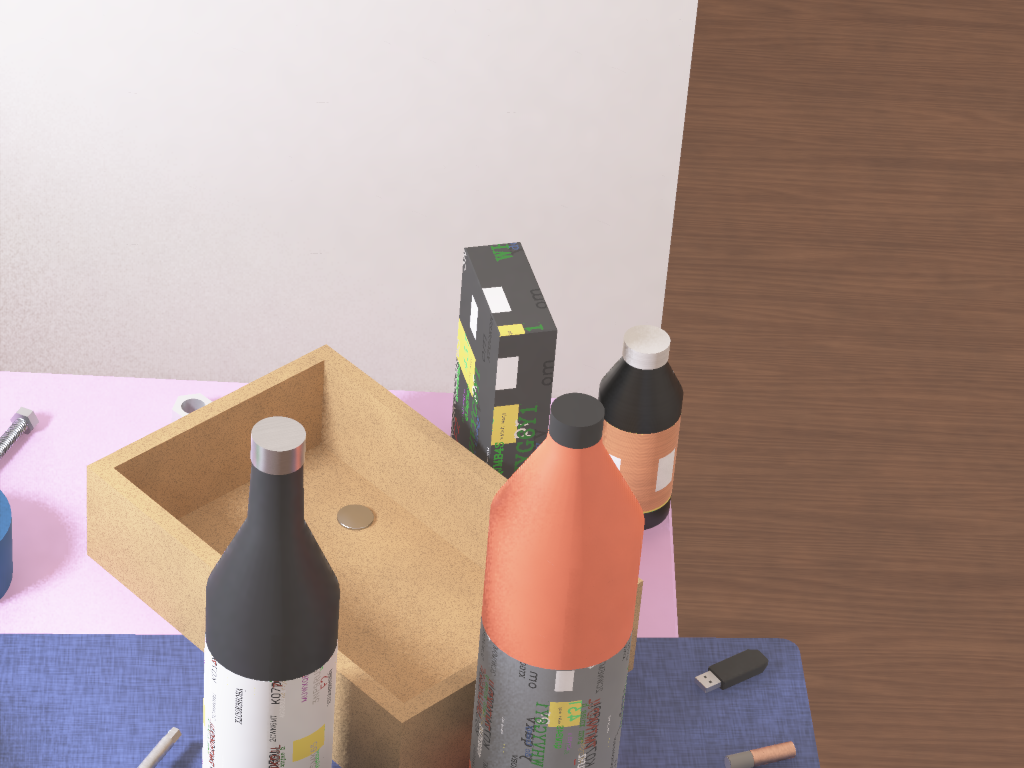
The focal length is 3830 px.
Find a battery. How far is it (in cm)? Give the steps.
Location: (761, 756)
Endpoints: (725, 764), (794, 748)
Apparent span = sqrt((794 - 725)^2 + (764 - 748)^2) = 71 px
Real span: about 4.6 cm
Distance = focal length * real span / apparent span = 3830 * 4.6 / 71 = 248.1 cm
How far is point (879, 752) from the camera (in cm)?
344.9
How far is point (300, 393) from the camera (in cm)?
251.6
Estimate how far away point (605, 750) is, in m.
2.244
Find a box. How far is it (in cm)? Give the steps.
Location: (502, 358)
Endpoints: (497, 471), (514, 243)
Apparent span = sqrt((514 - 497)^2 + (471 - 243)^2) = 229 px
Real span: about 14.7 cm
Distance = focal length * real span / apparent span = 3830 * 14.7 / 229 = 245.9 cm
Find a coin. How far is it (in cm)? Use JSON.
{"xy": [355, 517], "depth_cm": 250.2}
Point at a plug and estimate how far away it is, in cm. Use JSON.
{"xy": [732, 670], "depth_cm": 240.6}
